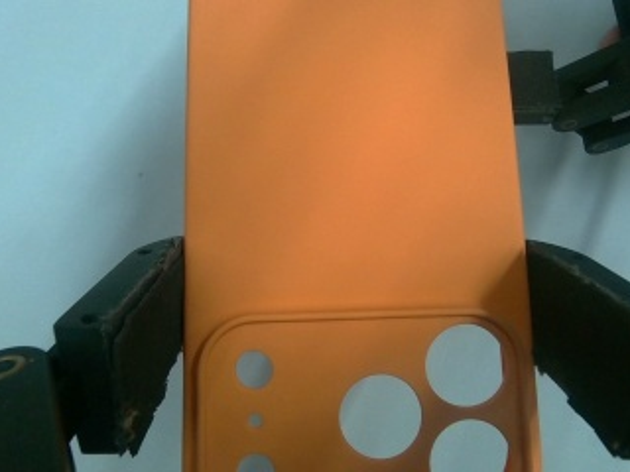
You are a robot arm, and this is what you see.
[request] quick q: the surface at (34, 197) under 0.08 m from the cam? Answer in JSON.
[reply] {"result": false}
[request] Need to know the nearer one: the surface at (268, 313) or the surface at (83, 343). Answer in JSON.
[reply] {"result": "surface at (83, 343)"}
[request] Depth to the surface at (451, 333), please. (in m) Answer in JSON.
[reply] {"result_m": 0.17}
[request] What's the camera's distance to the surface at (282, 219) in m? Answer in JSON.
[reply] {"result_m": 0.09}
